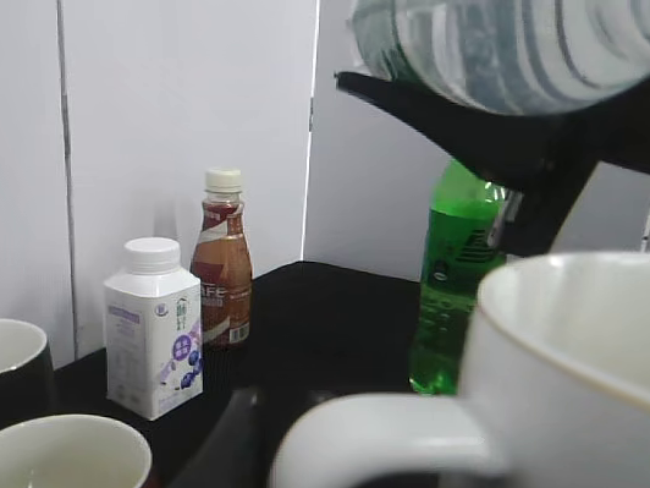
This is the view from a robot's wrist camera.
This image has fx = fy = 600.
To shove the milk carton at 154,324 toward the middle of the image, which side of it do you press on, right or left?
left

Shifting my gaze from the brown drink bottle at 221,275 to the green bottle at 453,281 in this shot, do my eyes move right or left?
right

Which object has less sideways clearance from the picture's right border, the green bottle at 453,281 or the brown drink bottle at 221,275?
the green bottle

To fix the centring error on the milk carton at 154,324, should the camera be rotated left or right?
left

